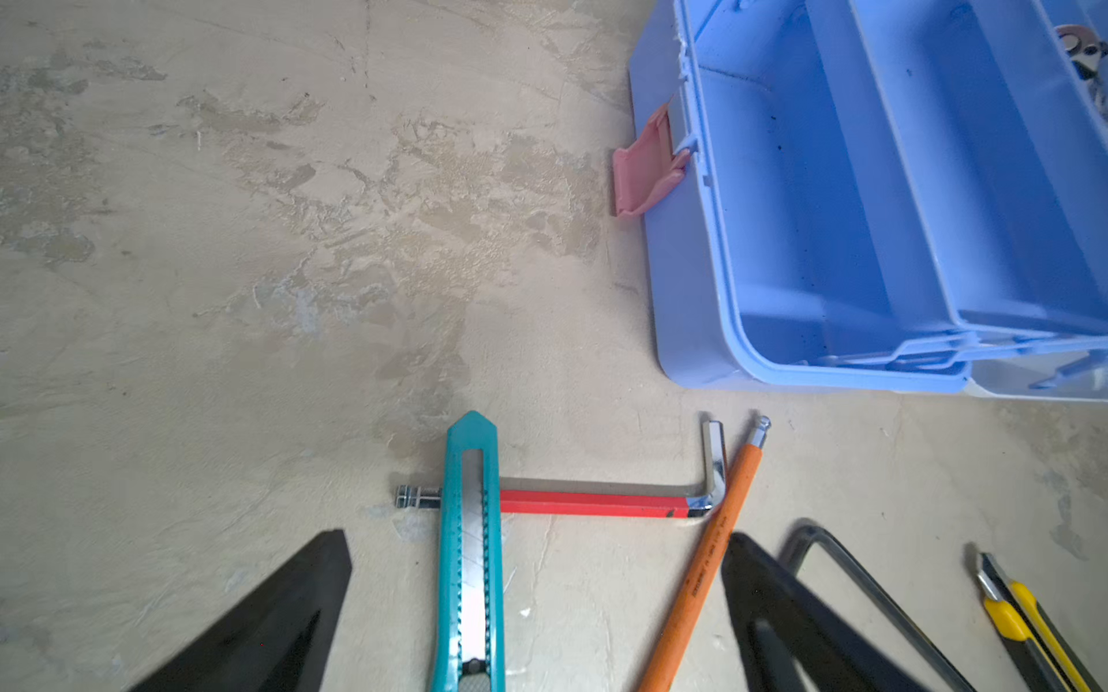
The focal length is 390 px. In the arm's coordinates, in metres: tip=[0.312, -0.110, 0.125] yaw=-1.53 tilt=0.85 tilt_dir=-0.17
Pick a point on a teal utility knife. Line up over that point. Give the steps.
Teal utility knife: pixel (471, 572)
Spot straight below the gripper: (483, 526)
Offset right in the image ≈ -0.004 m
Offset up in the image ≈ -0.018 m
Image right, in the arm's axes = (cos(yaw), sin(yaw)) = (cos(-1.53), sin(-1.53)) = (0.041, -0.999)
Image up, in the arm's axes = (-sin(yaw), cos(yaw)) = (0.999, 0.041)
Move = offset right × image right + offset up × image up = -0.004 × (0.041, -0.999) + (-0.018) × (0.999, 0.041) = (-0.018, 0.003) m
New position = tip + move = (0.312, -0.110) + (-0.018, 0.003) = (0.294, -0.107) m
Distance to move = √((-0.018)² + 0.003²) = 0.018 m
Lined up before the move (within 0.02 m)? 0.018 < 0.02, so yes
